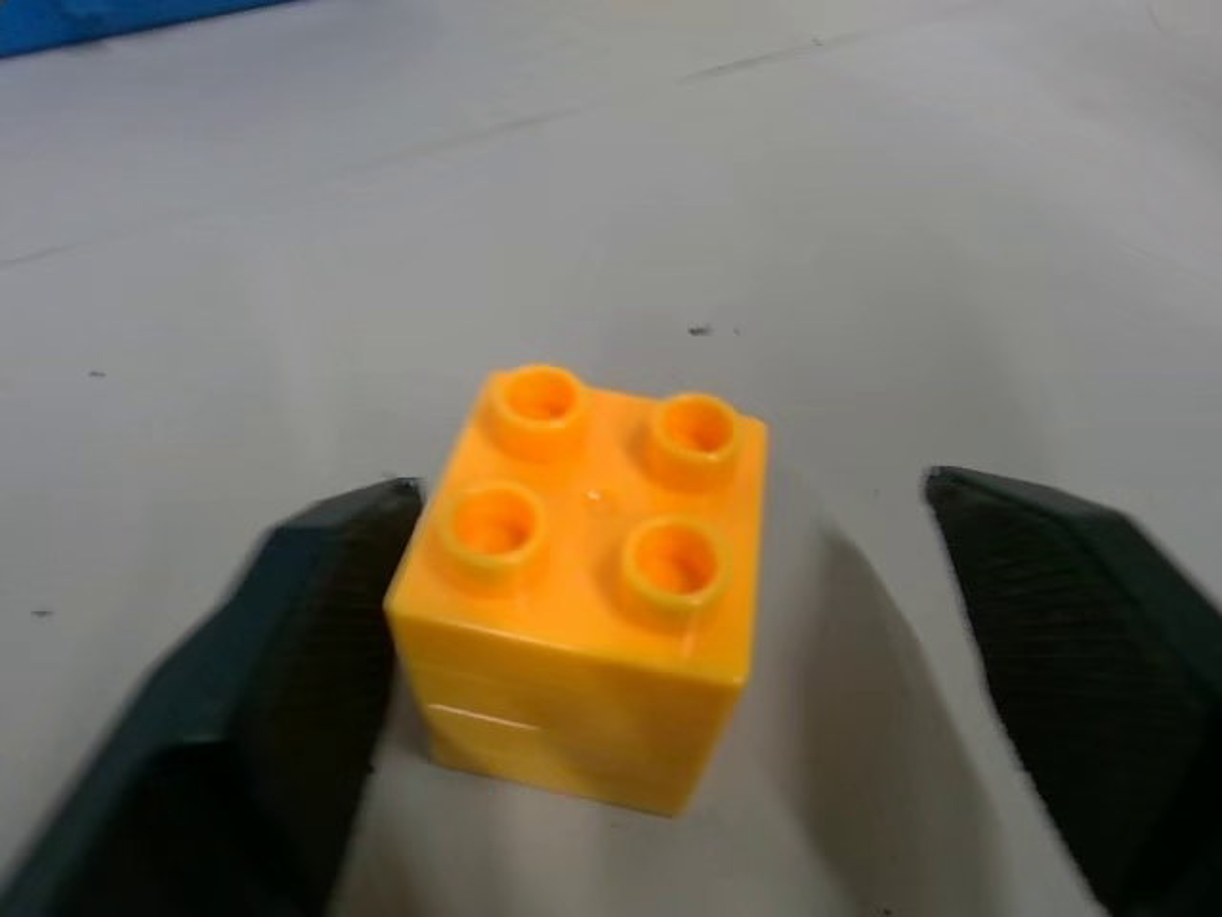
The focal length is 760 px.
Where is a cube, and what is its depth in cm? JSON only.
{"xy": [583, 595], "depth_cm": 7.2}
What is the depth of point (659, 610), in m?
0.069
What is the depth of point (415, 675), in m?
0.077
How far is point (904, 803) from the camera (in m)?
0.093
